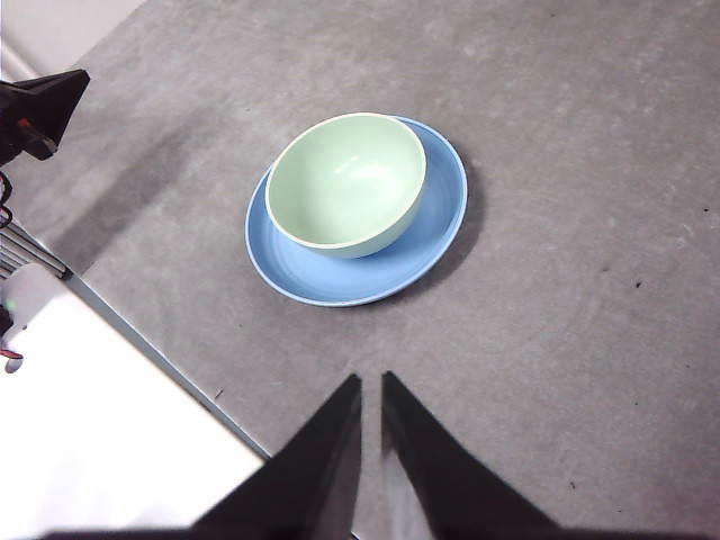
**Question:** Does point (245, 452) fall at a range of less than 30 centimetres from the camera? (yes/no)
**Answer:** no

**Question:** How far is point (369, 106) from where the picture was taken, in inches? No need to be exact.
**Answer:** 21

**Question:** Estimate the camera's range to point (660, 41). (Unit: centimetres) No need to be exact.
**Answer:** 46

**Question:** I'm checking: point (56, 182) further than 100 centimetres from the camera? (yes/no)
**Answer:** no

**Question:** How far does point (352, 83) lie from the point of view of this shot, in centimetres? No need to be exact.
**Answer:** 55

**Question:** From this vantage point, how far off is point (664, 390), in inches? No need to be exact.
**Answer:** 13

